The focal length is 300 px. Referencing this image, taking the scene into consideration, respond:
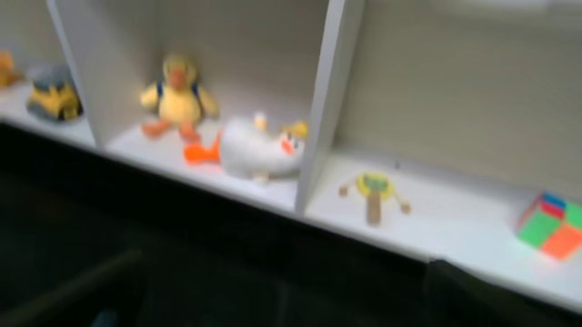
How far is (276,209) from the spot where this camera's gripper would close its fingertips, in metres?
0.29

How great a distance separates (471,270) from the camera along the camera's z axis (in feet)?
1.12

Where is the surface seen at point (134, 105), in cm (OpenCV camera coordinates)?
(-24.9, -9.7, 47.5)

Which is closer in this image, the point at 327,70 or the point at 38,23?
the point at 327,70

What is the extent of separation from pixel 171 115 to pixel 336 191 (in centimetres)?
28.5

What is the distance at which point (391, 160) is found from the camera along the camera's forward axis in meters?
0.49

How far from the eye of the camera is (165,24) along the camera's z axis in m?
0.47

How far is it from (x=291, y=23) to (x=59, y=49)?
19.39 inches

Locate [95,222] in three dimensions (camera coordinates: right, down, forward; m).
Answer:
(-0.291, 0.084, 0.442)

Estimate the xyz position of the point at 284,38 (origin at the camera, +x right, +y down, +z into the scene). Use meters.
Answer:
(-0.007, -0.185, 0.429)

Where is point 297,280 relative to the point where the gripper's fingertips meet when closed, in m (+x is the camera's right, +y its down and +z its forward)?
(0.011, 0.123, 0.300)

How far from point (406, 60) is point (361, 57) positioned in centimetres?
6.3

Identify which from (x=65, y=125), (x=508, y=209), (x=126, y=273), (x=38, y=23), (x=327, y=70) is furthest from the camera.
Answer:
(x=38, y=23)

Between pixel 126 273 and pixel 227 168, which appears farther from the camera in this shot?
pixel 227 168

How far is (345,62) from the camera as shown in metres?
0.36

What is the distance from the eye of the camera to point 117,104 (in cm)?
44.4

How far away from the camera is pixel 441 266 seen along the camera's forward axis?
0.09m

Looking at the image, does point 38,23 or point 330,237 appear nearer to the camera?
point 330,237

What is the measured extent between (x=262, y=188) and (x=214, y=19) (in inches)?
10.47

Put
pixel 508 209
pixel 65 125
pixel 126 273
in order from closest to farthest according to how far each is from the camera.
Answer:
pixel 126 273, pixel 508 209, pixel 65 125

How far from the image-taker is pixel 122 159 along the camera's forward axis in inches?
17.17

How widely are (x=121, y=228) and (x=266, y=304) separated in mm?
245

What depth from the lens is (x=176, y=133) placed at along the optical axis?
1.584 feet

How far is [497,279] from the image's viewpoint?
1.100 ft

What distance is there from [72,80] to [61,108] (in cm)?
4.9

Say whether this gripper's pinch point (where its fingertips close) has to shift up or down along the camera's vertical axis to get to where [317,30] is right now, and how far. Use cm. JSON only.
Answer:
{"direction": "up", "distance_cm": 21.9}

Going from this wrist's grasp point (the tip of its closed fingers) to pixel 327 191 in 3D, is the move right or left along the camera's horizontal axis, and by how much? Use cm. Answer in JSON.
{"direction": "right", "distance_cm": 5.4}
